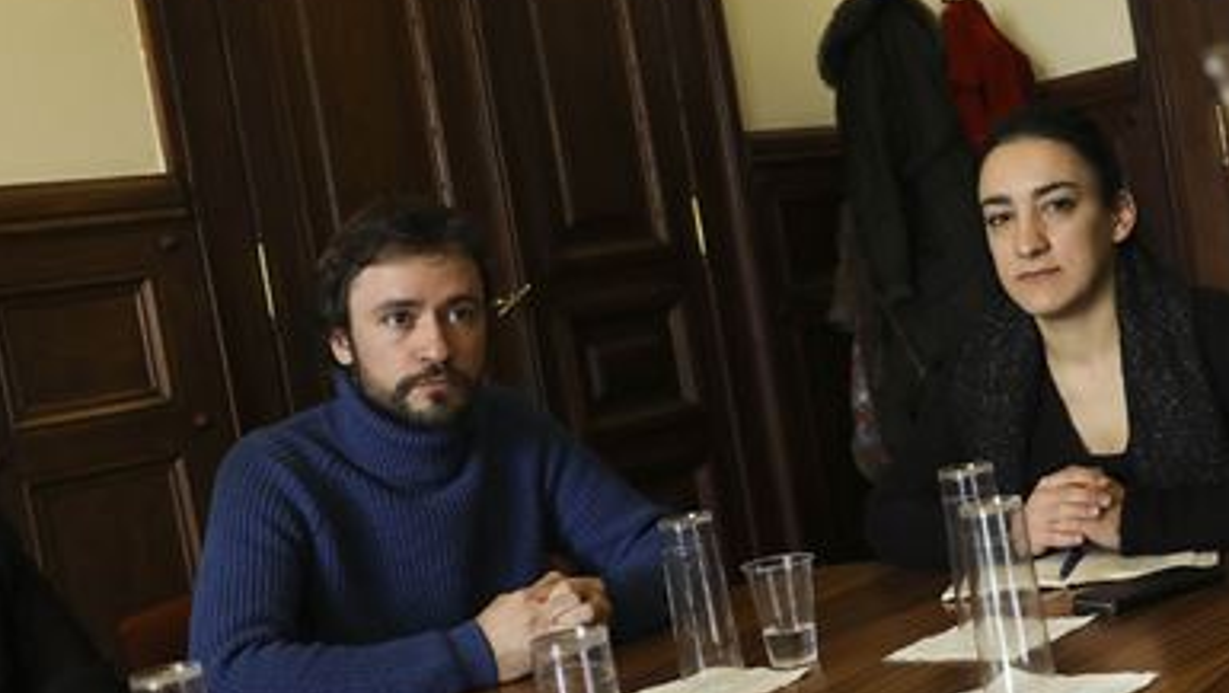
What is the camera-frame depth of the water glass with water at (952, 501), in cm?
167.0
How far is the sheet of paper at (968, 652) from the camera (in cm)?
174.9
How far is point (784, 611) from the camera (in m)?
1.77
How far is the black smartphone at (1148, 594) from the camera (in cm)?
181.6
